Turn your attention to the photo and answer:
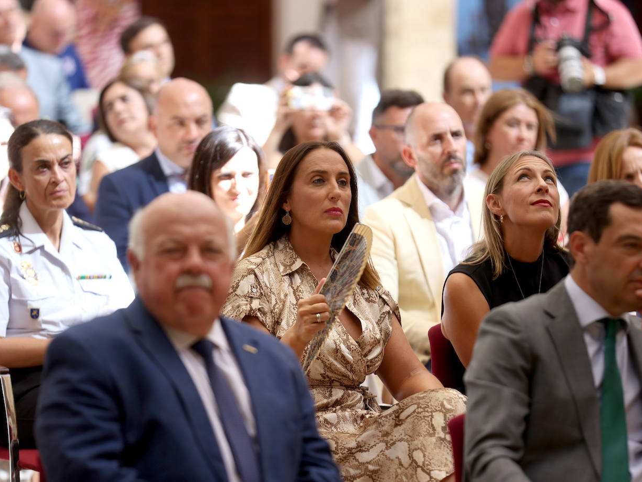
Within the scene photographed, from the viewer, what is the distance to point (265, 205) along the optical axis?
5806 mm

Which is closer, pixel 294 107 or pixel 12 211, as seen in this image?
pixel 12 211

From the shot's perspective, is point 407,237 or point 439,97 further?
point 439,97

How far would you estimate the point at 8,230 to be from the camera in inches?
244

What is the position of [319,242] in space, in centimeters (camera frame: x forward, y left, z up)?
(576, 0, -1)

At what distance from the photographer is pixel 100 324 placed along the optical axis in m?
3.54

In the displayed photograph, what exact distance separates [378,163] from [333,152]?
395cm

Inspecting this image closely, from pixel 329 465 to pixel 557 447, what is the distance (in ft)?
1.64

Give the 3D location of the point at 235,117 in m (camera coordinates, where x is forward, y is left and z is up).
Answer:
(11.18, 0.53, 0.76)

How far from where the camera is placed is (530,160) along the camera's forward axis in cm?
574

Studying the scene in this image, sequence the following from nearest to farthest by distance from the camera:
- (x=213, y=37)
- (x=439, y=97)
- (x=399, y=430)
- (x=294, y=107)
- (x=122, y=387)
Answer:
(x=122, y=387) < (x=399, y=430) < (x=294, y=107) < (x=439, y=97) < (x=213, y=37)

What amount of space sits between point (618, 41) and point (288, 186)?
18.5 ft

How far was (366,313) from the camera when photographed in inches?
222

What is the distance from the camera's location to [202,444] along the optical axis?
11.3 ft

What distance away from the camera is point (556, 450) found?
155 inches

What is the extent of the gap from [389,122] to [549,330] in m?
5.79

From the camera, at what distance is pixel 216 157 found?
7578 millimetres

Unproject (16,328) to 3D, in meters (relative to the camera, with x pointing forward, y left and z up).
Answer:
(6.04, 1.02, -0.29)

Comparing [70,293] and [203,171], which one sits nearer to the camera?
[70,293]

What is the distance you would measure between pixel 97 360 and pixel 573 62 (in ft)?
23.4

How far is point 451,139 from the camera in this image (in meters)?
8.39

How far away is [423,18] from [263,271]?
939cm

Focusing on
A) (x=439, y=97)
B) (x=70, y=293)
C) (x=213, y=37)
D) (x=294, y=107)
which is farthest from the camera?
(x=213, y=37)
